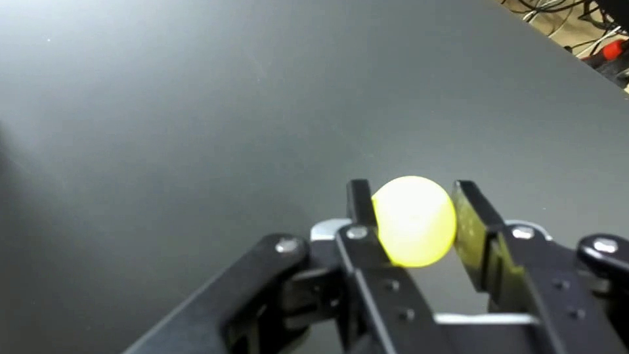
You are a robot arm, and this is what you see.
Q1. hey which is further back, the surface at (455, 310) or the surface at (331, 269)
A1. The surface at (455, 310).

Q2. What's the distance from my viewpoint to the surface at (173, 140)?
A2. I'd estimate 0.311m.

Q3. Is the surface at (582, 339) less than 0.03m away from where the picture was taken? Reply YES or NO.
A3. NO.

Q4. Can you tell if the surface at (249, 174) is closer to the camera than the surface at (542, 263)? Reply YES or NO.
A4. NO.

